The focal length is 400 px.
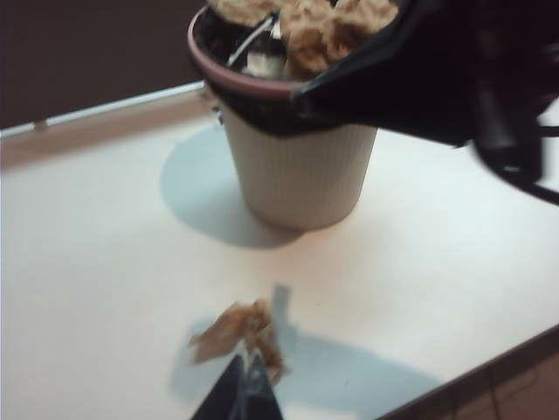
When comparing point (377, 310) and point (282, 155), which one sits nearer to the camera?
point (282, 155)

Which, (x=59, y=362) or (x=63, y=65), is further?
(x=63, y=65)

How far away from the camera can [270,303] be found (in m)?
0.507

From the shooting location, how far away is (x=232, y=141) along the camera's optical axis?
1.643 feet

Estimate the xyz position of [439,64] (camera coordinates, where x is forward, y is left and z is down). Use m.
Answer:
(0.170, -0.065, -0.063)

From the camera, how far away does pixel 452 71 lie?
0.169 m

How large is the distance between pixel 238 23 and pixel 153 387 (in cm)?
42.4

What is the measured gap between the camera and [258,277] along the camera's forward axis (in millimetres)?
533

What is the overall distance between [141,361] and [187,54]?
56.2cm

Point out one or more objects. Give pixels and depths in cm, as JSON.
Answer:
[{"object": "loose trash", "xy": [237, 328], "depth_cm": 46.7}, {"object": "trash can", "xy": [297, 175], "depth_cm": 47.9}]

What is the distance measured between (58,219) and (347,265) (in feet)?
1.457

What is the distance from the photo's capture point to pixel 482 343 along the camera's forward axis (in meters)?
0.466

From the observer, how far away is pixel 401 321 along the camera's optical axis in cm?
48.6

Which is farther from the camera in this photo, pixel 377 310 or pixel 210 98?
pixel 210 98

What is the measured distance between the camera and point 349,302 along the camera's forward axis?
1.656 ft

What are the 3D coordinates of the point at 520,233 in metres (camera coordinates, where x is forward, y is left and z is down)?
(0.568, -0.332, 0.031)

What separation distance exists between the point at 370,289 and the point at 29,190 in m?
0.567

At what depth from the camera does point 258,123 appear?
0.415 meters
